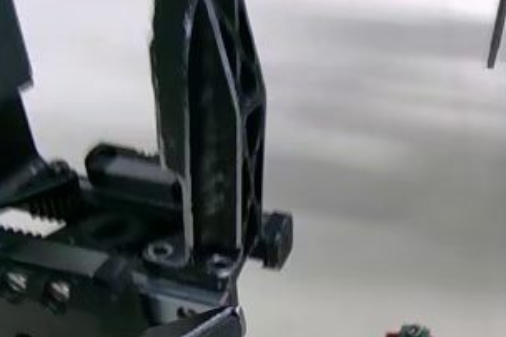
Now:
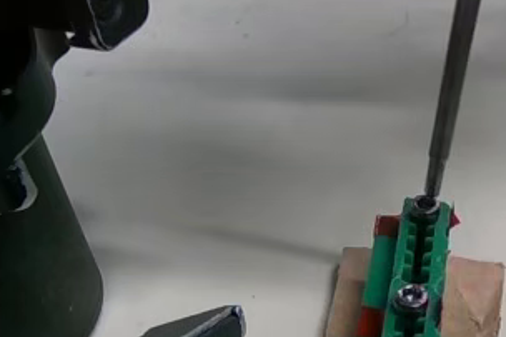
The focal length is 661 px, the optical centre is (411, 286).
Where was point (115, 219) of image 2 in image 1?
hidden
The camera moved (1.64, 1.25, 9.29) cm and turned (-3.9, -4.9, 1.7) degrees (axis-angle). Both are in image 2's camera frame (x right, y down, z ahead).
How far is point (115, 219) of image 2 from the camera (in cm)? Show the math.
Same point in image 1: hidden, so can't triangulate
Depth by eye ≈ 13.2 cm
